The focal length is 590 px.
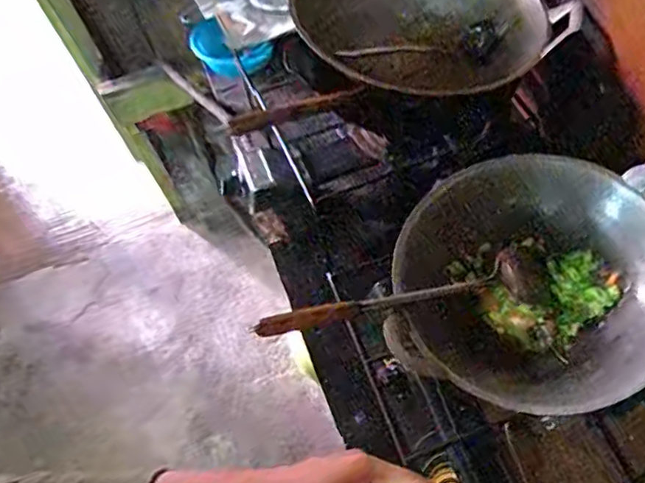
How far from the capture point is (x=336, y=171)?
3.478 ft

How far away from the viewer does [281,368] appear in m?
1.635

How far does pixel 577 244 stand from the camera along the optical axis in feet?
2.548

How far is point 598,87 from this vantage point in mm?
905

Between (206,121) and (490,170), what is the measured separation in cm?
91.8

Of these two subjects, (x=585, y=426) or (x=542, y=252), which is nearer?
(x=585, y=426)

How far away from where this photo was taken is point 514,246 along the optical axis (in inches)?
30.62

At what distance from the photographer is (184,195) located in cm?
186.4

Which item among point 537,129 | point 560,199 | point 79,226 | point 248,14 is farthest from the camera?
point 79,226

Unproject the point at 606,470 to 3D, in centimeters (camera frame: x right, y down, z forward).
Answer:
(34.5, 27.9, 65.5)

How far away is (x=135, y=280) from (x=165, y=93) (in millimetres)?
605

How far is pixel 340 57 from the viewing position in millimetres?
967

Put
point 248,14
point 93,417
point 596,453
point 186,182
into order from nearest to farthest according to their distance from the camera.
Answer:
point 596,453 < point 248,14 < point 93,417 < point 186,182

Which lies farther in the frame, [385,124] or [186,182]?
[186,182]

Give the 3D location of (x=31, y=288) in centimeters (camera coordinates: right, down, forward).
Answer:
(-84.3, 14.8, 186.8)

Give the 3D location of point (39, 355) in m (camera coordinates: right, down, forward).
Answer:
(-0.801, 0.337, 1.801)

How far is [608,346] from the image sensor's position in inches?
26.03

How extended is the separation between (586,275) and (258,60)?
803mm

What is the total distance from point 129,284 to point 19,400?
413 millimetres

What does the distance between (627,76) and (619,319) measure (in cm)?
36.3

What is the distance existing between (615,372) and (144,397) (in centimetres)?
134.0

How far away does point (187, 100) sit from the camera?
147.0cm
